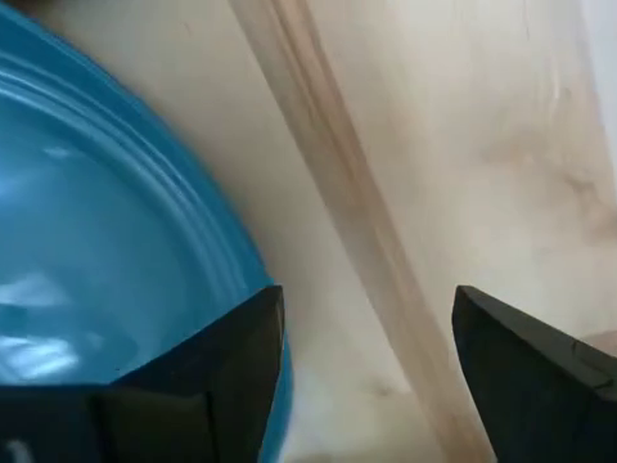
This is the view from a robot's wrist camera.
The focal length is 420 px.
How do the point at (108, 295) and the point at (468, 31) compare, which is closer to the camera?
the point at (468, 31)
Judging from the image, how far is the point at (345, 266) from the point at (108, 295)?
101 millimeters
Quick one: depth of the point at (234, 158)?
159 millimeters
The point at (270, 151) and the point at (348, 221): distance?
40 millimeters
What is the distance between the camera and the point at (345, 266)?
168 millimeters
